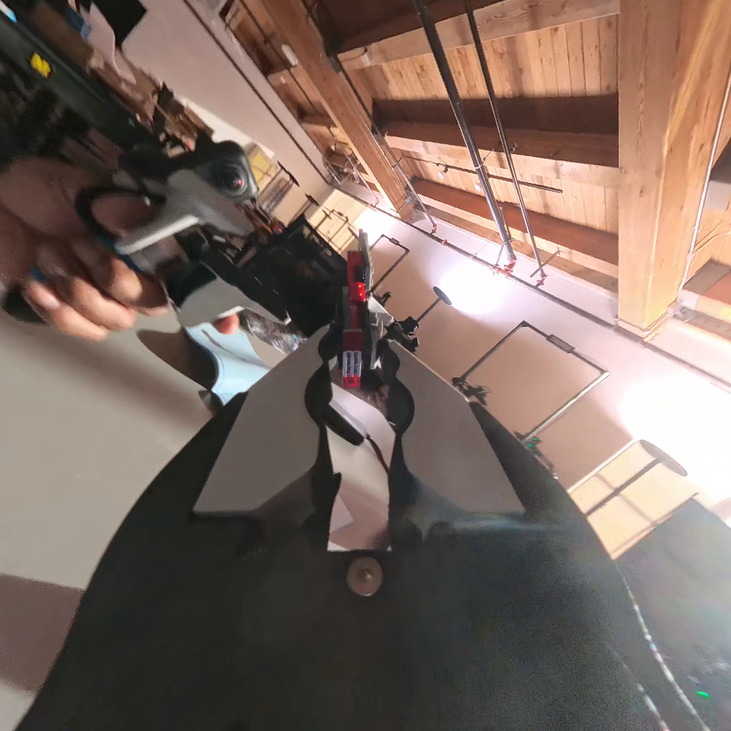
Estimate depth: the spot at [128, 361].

0.30 meters

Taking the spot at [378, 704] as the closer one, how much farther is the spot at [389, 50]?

3.42 meters

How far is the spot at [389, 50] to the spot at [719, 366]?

4.78 meters

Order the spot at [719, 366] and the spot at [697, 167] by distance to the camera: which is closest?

the spot at [697, 167]

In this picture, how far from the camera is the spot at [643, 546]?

2.57 meters

